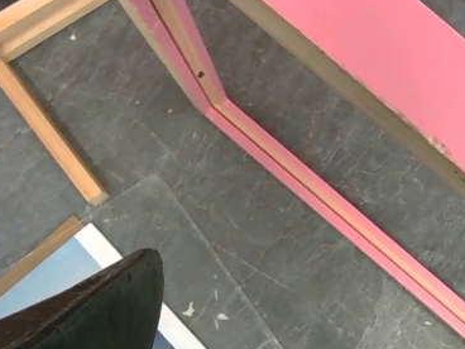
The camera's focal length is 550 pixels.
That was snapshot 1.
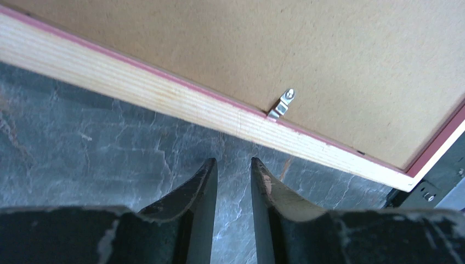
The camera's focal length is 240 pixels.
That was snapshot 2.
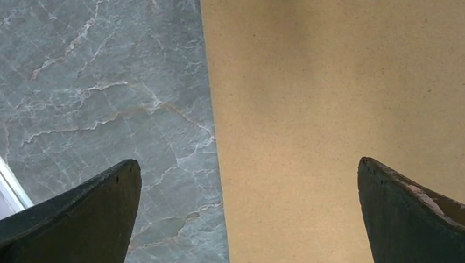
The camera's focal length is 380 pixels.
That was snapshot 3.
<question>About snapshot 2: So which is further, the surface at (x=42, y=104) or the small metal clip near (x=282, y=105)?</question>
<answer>the small metal clip near (x=282, y=105)</answer>
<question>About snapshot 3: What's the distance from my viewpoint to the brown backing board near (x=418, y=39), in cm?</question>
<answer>16.4 cm</answer>
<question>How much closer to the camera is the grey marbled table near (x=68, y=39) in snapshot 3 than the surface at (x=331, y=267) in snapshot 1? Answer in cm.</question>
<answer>21.5 cm</answer>
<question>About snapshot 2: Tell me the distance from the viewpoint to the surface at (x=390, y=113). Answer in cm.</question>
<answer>18.1 cm</answer>
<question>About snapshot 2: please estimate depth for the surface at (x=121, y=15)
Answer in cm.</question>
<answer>9.1 cm</answer>
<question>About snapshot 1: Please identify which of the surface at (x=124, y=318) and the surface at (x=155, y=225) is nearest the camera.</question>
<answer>the surface at (x=124, y=318)</answer>
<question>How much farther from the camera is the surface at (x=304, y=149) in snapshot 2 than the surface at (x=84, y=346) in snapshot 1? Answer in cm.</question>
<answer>4.6 cm</answer>
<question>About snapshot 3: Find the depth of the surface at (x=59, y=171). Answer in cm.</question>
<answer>25.3 cm</answer>
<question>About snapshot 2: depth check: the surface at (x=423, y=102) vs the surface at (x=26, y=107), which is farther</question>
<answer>the surface at (x=423, y=102)</answer>
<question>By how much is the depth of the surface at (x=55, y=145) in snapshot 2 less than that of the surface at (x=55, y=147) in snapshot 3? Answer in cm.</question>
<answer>12.9 cm</answer>
